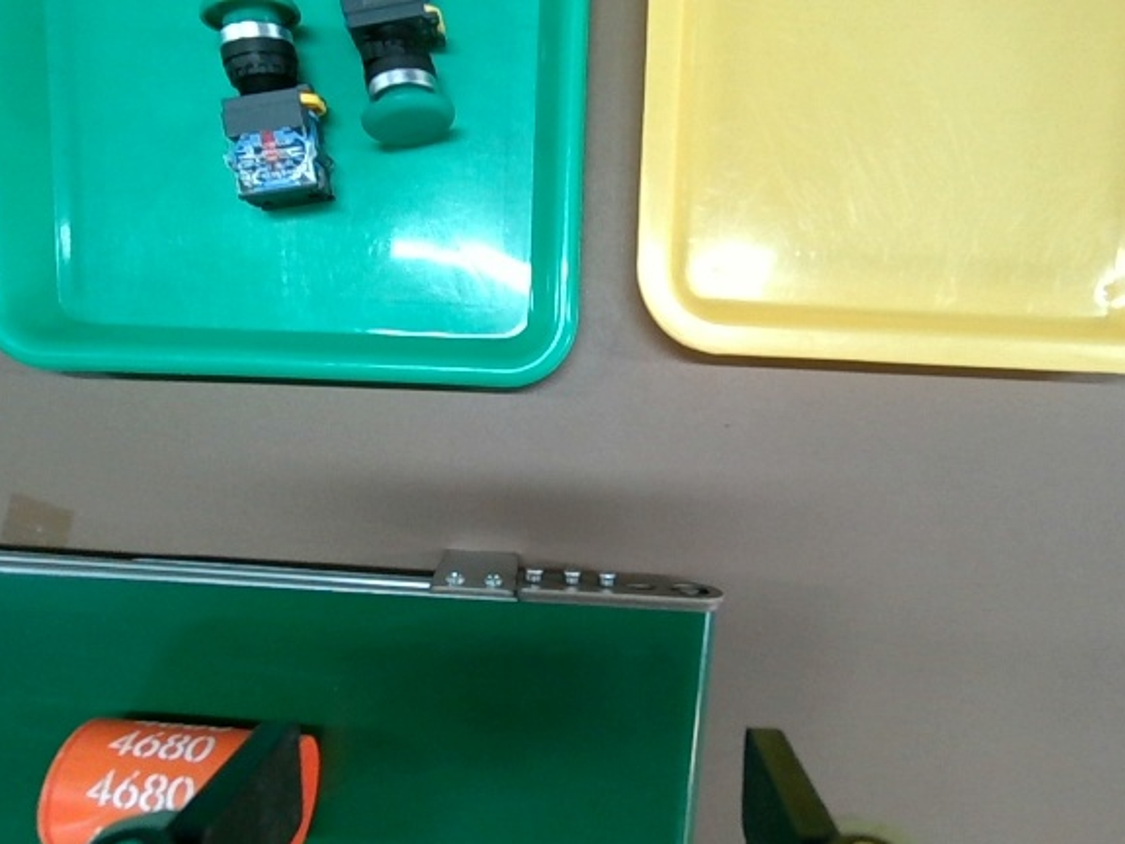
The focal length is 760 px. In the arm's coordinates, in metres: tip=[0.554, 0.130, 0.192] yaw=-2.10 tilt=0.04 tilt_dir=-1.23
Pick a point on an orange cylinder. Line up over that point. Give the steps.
Orange cylinder: at (120, 770)
Going straight down, the gripper lands at: (539, 599)
Error right in the image ≈ -0.155 m
Error up in the image ≈ -0.056 m
Image right, in the arm's axes = (cos(yaw), sin(yaw)) = (cos(-2.10), sin(-2.10)) = (-0.505, -0.863)
Image up, in the arm's axes = (-sin(yaw), cos(yaw)) = (0.863, -0.505)
Move = error right * image right + error up * image up = -0.155 * (-0.505, -0.863) + (-0.056) * (0.863, -0.505) = (0.030, 0.162) m
New position = tip + move = (0.554, 0.130) + (0.030, 0.162) = (0.584, 0.292) m
Distance to move = sqrt(0.030^2 + 0.162^2) = 0.165 m
Lined up before the move (within 0.02 m)? 0.165 >= 0.02, so no
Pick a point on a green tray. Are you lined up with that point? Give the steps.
Green tray: at (125, 262)
Going straight down, the gripper lands at: (539, 599)
Error right in the image ≈ -0.184 m
Error up in the image ≈ 0.142 m
Image right, in the arm's axes = (cos(yaw), sin(yaw)) = (cos(-2.10), sin(-2.10)) = (-0.505, -0.863)
Image up, in the arm's axes = (-sin(yaw), cos(yaw)) = (0.863, -0.505)
Move = error right * image right + error up * image up = -0.184 * (-0.505, -0.863) + 0.142 * (0.863, -0.505) = (0.215, 0.087) m
New position = tip + move = (0.554, 0.130) + (0.215, 0.087) = (0.769, 0.217) m
Distance to move = sqrt(0.215^2 + 0.087^2) = 0.232 m
Lined up (within 0.02 m)? 0.232 >= 0.02, so no
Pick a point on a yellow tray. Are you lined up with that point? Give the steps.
Yellow tray: at (889, 180)
Going straight down, the gripper lands at: (539, 599)
Error right in the image ≈ 0.162 m
Error up in the image ≈ 0.175 m
Image right, in the arm's axes = (cos(yaw), sin(yaw)) = (cos(-2.10), sin(-2.10)) = (-0.505, -0.863)
Image up, in the arm's axes = (-sin(yaw), cos(yaw)) = (0.863, -0.505)
Move = error right * image right + error up * image up = 0.162 * (-0.505, -0.863) + 0.175 * (0.863, -0.505) = (0.069, -0.228) m
New position = tip + move = (0.554, 0.130) + (0.069, -0.228) = (0.623, -0.098) m
Distance to move = sqrt(0.069^2 + (-0.228)^2) = 0.238 m
Lined up (within 0.02 m)? 0.238 >= 0.02, so no
